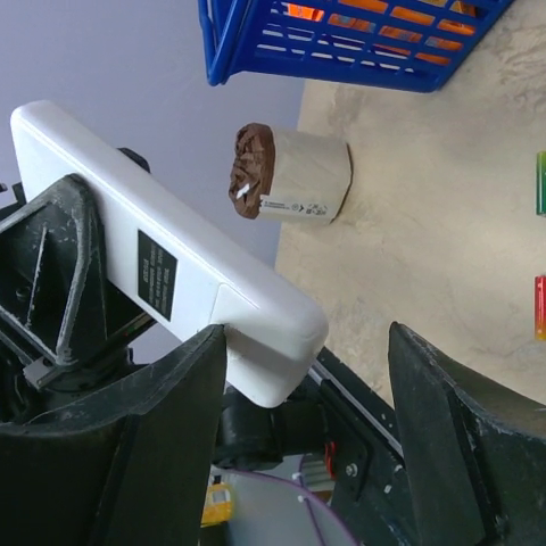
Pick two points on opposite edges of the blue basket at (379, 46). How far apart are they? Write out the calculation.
Actual size ≈ 21.8 cm
Edges: (205, 46), (473, 46)
Apparent size = 473 - 205 = 268 px
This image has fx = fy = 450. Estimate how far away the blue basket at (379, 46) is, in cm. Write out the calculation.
Distance from the camera = focal length * actual size / apparent size = 450 * 21.8 / 268 = 36.6 cm
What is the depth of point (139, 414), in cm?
7.5
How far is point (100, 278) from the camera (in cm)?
16.6
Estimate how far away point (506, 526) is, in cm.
6.4
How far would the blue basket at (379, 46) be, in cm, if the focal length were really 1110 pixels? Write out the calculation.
Distance from the camera = focal length * actual size / apparent size = 1110 * 21.8 / 268 = 90.3 cm
